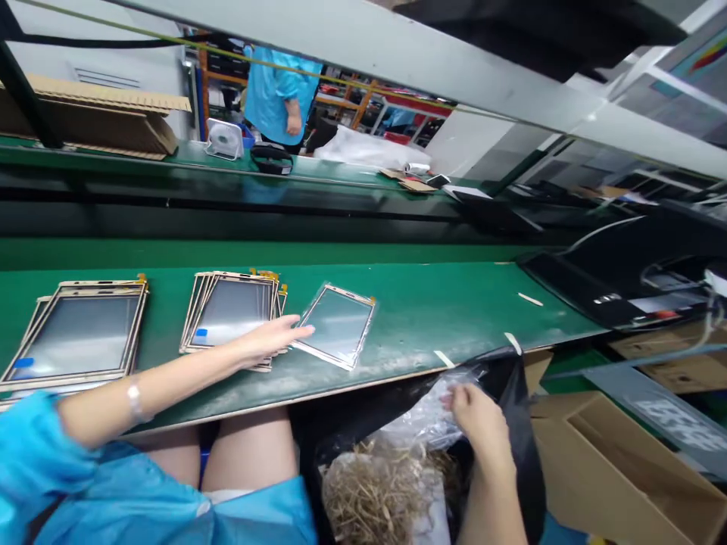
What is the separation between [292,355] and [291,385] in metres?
0.059

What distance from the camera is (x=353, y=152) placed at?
5.404 ft

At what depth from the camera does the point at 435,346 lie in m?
0.544

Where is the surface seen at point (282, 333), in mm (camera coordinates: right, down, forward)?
(-101, 102, 287)

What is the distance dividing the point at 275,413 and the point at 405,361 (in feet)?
0.921

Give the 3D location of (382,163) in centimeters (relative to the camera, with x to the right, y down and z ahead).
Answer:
(10.5, -94.5, 169.4)

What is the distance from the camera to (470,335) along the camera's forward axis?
62.4 cm

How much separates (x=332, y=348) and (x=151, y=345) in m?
0.691

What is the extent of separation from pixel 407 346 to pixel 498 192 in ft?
5.314

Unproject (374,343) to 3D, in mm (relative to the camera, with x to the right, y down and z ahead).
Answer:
(16, 178, 479)

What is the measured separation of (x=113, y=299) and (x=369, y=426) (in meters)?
0.544

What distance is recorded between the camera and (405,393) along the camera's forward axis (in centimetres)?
52.0

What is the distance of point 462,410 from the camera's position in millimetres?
403

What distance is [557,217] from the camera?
230.3 cm

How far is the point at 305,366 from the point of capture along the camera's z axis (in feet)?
1.237

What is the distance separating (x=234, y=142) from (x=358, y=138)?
3.327 feet

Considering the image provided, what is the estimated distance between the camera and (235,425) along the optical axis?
40.5 centimetres

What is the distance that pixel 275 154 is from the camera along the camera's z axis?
100.3 centimetres
